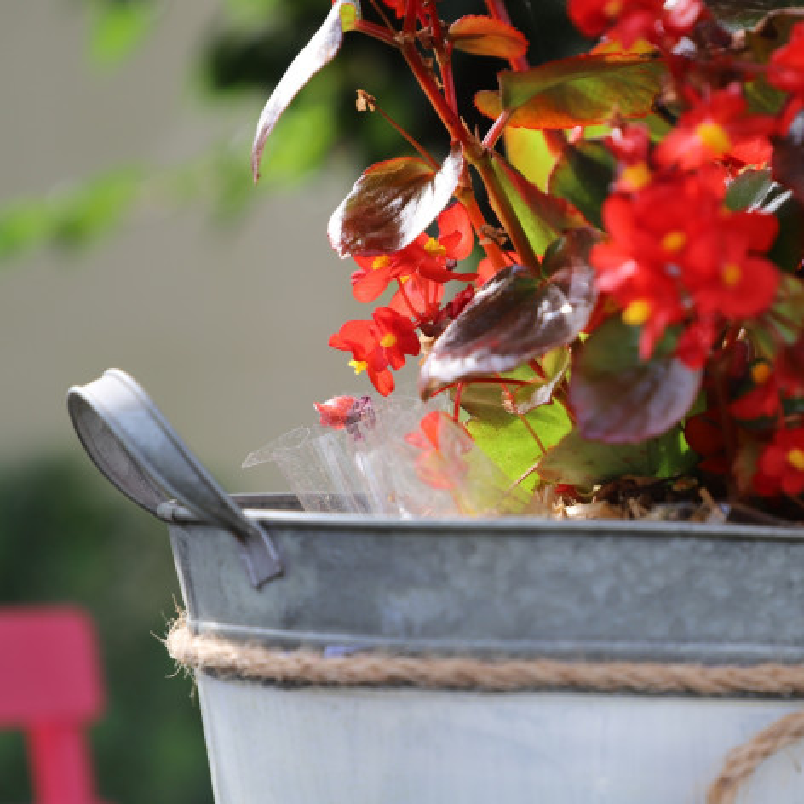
How far does the plant stem at x=505, y=210 lie from the point of view of this shot? Answer in a sentence. The depth of the plant stem at x=505, y=210 is 21.7 in.
I'd like the real length of the dark red leaf at x=510, y=324, please. Answer in a sentence. The length of the dark red leaf at x=510, y=324 is about 2.1 in.
Exceeds 2 in in width: the metal handle at x=159, y=464? nope
If you measured straight from the metal handle at x=159, y=464 to the green leaf at x=576, y=91 with a ruler, what would you get? Answer in a sentence. distance from the metal handle at x=159, y=464 to the green leaf at x=576, y=91 is roughly 6.6 in
